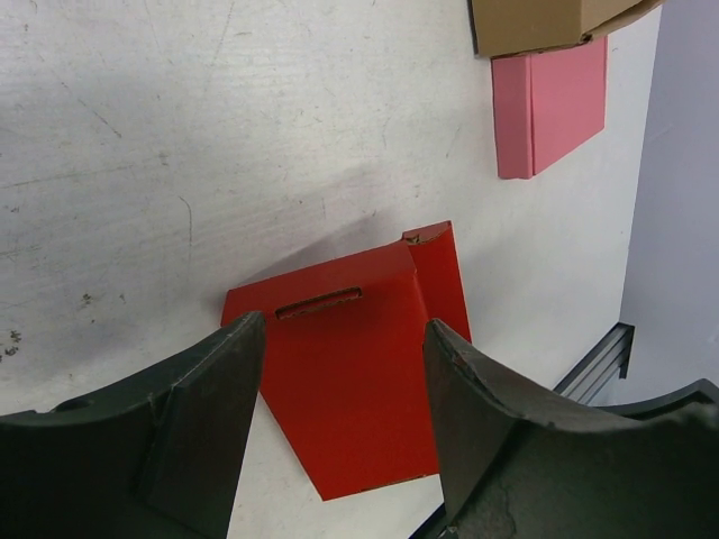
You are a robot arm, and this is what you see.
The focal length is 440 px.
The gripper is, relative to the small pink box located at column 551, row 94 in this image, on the left.
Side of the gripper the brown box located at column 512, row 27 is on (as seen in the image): right
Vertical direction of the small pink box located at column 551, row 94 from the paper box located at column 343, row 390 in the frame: up
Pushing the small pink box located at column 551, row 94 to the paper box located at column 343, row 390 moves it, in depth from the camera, closer
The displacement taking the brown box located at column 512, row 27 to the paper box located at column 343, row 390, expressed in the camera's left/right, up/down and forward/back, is 3.7 in to the left, 7.5 in down and 2.3 in back.
